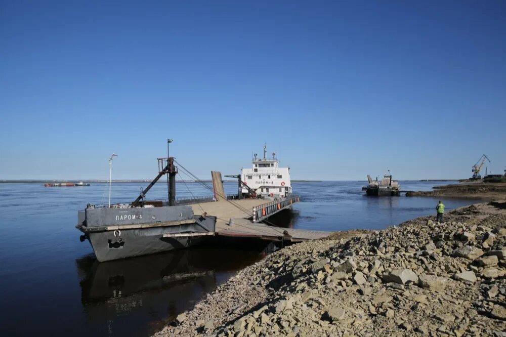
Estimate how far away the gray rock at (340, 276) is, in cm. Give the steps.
Edge pixels: (330, 276), (348, 275)
Physical size ≈ 38.4 cm
Size in pixels = √((348 - 330)² + (276 - 275)²) = 18 px
Focal length ≈ 310 px
Distance = focal length × physical size / size in pixels = 310 × 38.4 / 18 = 661.3 cm
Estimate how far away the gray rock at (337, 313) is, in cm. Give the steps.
Edge pixels: (326, 313), (345, 313)
Physical size ≈ 31.6 cm
Size in pixels = 345 - 326 = 19 px
Distance = focal length × physical size / size in pixels = 310 × 31.6 / 19 = 515.6 cm
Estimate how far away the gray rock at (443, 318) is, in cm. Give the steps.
Edge pixels: (435, 317), (455, 317)
Physical size ≈ 32.0 cm
Size in pixels = 455 - 435 = 20 px
Distance = focal length × physical size / size in pixels = 310 × 32.0 / 20 = 496.0 cm
